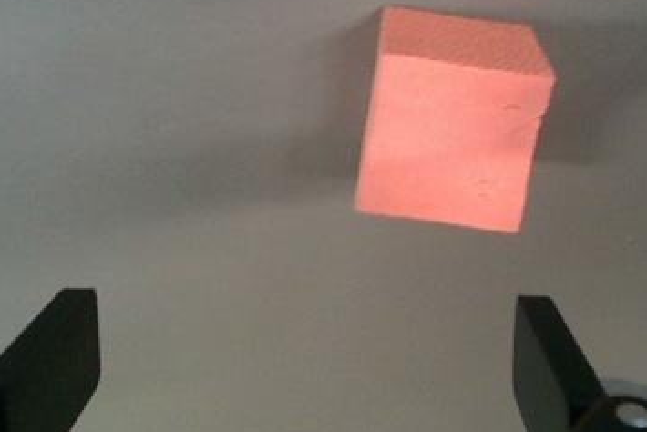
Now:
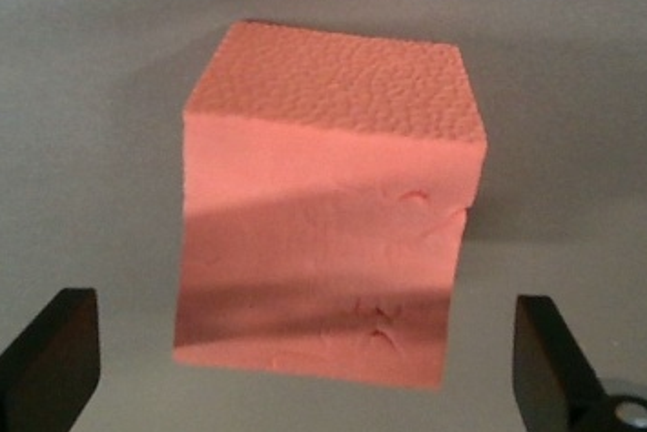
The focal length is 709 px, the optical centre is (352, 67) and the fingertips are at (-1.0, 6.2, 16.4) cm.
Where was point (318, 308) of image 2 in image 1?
[447, 177]
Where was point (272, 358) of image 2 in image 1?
[416, 207]
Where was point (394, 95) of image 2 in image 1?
[497, 50]
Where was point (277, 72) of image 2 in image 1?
[425, 35]
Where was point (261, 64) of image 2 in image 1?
[414, 31]
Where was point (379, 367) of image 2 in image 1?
[482, 216]
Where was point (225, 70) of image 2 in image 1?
[393, 33]
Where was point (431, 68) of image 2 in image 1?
[515, 37]
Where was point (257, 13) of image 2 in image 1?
[400, 1]
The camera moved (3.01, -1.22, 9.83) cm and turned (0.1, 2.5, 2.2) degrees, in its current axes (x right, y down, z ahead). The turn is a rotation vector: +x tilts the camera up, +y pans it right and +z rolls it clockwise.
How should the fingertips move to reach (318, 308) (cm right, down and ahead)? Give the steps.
In image 1: (447, 177)
Lens distortion: small
Without the rotation = (447, 177) rotated by (-0.1, -2.5, -2.2) degrees = (420, 175)
Shift in y = 175 − 308 = -133 px
Pixels from centre = 175 − 67 = 108 px
Depth = (focal length × move down − pixels from centre × move ahead) / shift = (709 × (-1.22) − 108 × 9.83) / (-133) = (-864.98 − 1061.64) / (-133) = -1926.62 / (-133) = 14.5 cm
Right of the camera = (x − centre x) × depth / focal length = (318 − 352) × 14.5 / 709 = -0.7 cm
Down from the camera = (y − centre y) × depth / focal length = (308 − 67) × 14.5 / 709 = 4.9 cm
Offset = (right, down, depth) − fingertips = (-0.7, 4.9, 14.5) − (-1.0, 6.2, 16.4) = (0.3, -1.3, -1.9) cm
Between the fingers? maybe
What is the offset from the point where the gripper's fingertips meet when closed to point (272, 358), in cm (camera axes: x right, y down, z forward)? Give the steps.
In image 1: (416, 207)
Lens distortion: small
Without the rotation = (416, 207) rotated by (-0.1, -2.5, -2.2) degrees = (390, 206)
Shift in y = 206 − 358 = -152 px
Pixels from centre = 206 − 67 = 139 px
Depth = (focal length × move down − pixels from centre × move ahead) / shift = (709 × (-1.22) − 139 × 9.83) / (-152) = (-864.98 − 1366.37) / (-152) = -2231.35 / (-152) = 14.7 cm
Right of the camera = (x − centre x) × depth / focal length = (272 − 352) × 14.7 / 709 = -1.7 cm
Down from the camera = (y − centre y) × depth / focal length = (358 − 67) × 14.7 / 709 = 6.0 cm
Offset = (right, down, depth) − fingertips = (-1.7, 6.0, 14.7) − (-1.0, 6.2, 16.4) = (-0.7, -0.2, -1.7) cm
Between the fingers? yes
